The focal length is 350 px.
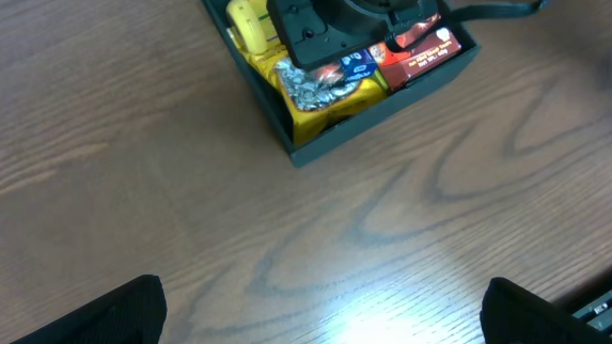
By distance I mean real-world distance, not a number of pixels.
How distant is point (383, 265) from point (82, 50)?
1.375ft

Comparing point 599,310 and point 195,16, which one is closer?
point 599,310

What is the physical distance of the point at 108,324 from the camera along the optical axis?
0.074 meters

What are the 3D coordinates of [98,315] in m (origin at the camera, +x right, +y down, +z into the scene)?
(-0.042, 0.029, 0.072)

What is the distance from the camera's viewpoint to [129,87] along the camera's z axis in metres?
0.401

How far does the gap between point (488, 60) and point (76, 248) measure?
0.498 m

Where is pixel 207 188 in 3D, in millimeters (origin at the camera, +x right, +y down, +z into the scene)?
(-105, 18, 378)

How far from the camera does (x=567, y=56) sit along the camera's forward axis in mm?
382

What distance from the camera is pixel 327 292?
35.5 centimetres

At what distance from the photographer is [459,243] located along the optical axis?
356 mm

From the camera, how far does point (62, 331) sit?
2.54 inches

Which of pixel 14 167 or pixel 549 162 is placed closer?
pixel 549 162

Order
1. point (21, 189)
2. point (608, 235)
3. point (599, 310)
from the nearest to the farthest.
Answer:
1. point (599, 310)
2. point (608, 235)
3. point (21, 189)

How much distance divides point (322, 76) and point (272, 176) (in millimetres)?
118

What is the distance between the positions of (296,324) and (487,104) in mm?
314

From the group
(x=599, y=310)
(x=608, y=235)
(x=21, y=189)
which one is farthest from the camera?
(x=21, y=189)

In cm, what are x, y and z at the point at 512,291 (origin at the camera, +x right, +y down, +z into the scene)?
(4.9, 2.8, 8.0)

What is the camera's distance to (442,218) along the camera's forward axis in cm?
36.1

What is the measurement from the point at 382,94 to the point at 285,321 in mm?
250

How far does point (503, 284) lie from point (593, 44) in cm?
44.6

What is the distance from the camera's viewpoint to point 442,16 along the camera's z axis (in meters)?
0.305

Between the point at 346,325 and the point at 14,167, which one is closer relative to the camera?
the point at 346,325

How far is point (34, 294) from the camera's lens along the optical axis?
0.370 m
